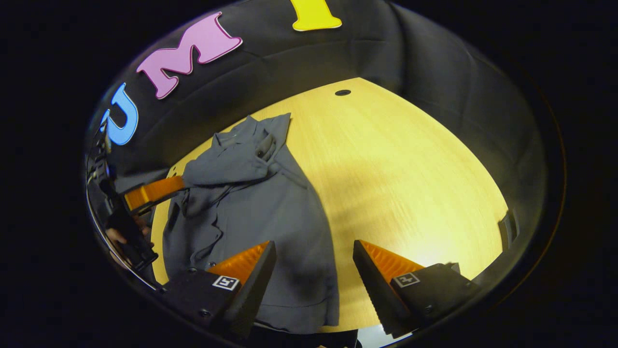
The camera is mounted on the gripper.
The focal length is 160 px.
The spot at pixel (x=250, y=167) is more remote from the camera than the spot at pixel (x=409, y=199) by 85 millimeters.
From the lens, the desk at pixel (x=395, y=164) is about 233 millimeters away.
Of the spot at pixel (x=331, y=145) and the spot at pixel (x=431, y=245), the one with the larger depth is the spot at pixel (x=331, y=145).
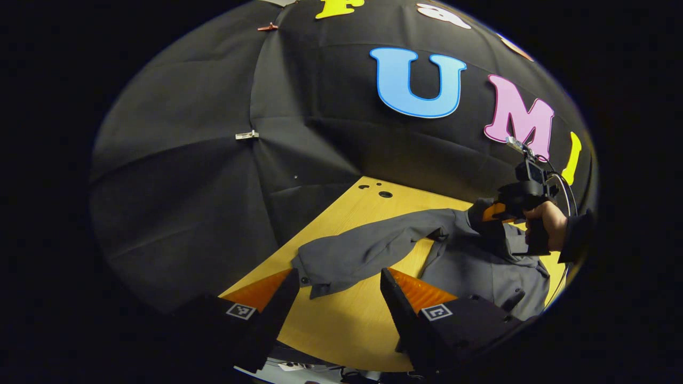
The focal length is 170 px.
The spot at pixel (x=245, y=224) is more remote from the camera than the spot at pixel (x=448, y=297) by 528 millimeters.
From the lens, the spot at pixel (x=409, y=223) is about 455 millimeters away.
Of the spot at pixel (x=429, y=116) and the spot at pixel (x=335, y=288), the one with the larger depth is the spot at pixel (x=429, y=116).
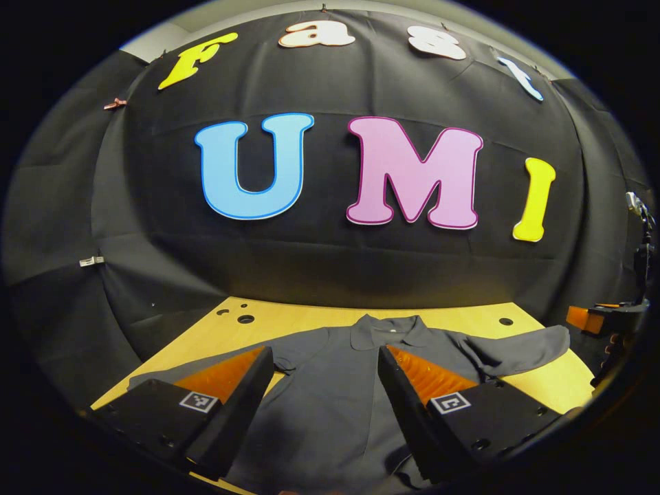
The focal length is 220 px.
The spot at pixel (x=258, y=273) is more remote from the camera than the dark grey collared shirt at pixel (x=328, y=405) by 348 millimeters.
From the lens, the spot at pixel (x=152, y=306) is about 585 millimeters away.
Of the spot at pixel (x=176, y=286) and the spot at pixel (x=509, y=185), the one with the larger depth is the spot at pixel (x=176, y=286).
